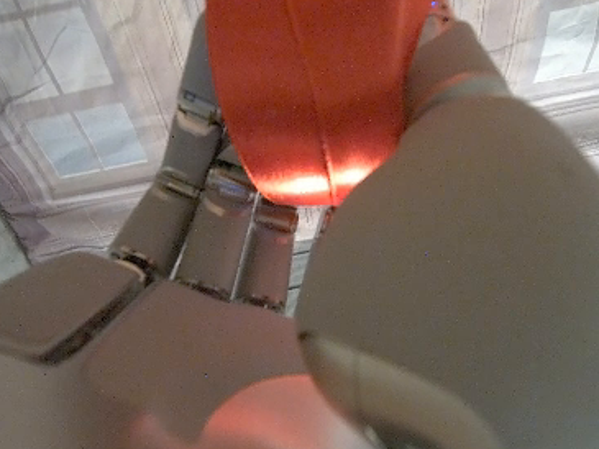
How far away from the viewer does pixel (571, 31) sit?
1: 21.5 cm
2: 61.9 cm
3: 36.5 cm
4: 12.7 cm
2: 61.9 cm
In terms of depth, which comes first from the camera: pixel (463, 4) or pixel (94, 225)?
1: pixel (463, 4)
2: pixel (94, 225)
1: pixel (463, 4)
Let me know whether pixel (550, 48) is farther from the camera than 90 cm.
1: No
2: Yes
1: No
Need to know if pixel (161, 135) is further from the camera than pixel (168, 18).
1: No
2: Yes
2: Yes
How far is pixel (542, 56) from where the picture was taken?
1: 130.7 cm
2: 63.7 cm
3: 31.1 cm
2: 63.7 cm
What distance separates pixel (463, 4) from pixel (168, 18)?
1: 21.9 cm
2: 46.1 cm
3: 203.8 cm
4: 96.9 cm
2: 46.1 cm
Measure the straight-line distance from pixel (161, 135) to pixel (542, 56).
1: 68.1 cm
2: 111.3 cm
1: 68.1 cm
